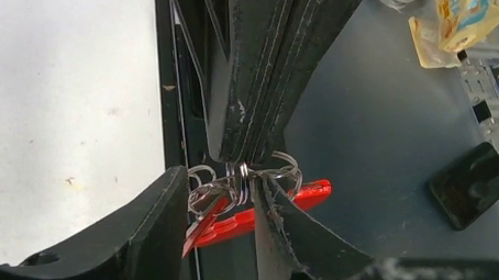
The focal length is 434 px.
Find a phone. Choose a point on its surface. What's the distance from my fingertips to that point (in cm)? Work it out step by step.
Where the fingertips would meet: pixel (219, 179), depth ~ 14.9 cm
Phone: pixel (470, 184), depth ~ 64.8 cm
Forward = object depth - fingertip depth = 64.8 - 14.9 = 49.9 cm
Right of the fingertips ~ 36.3 cm
Down from the fingertips ~ 6.4 cm
Straight-line distance = sqrt(forward**2 + right**2 + down**2) = sqrt(49.9**2 + 36.3**2 + 6.4**2) = 62.0 cm
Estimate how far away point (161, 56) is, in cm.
58.5
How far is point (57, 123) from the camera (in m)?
0.498
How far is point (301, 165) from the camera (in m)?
0.581
